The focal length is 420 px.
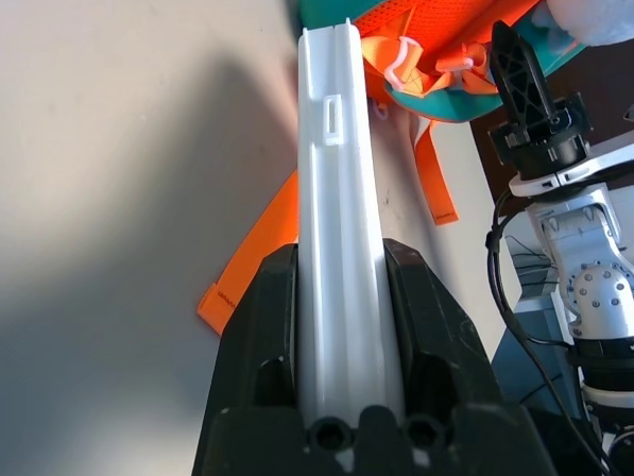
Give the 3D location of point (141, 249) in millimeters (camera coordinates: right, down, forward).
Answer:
(-76, 5, 181)

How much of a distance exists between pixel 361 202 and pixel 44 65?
0.139m

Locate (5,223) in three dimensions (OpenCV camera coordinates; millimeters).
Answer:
(-106, -5, 140)

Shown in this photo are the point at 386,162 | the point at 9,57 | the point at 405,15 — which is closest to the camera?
the point at 9,57

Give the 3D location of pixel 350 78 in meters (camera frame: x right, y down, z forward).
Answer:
(0.012, -0.056, 0.147)

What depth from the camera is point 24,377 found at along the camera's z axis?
0.136 m

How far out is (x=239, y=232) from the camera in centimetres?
23.1

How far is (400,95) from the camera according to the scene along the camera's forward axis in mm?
322

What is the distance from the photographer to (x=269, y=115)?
10.79 inches

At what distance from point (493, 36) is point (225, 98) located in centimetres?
20.0

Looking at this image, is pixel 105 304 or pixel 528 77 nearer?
pixel 105 304

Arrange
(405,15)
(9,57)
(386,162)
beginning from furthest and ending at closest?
(386,162) > (405,15) > (9,57)

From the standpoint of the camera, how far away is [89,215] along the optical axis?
165 mm

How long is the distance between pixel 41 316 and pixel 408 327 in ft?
0.421

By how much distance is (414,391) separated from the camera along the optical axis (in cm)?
8.4

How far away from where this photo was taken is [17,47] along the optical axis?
0.155 metres

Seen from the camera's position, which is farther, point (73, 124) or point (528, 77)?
point (528, 77)

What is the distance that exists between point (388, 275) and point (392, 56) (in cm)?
22.7

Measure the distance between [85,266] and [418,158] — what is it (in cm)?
39.4

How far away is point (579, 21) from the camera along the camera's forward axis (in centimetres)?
26.0

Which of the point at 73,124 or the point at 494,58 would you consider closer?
the point at 73,124

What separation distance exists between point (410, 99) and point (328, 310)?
270mm

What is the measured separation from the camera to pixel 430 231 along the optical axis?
0.488 metres
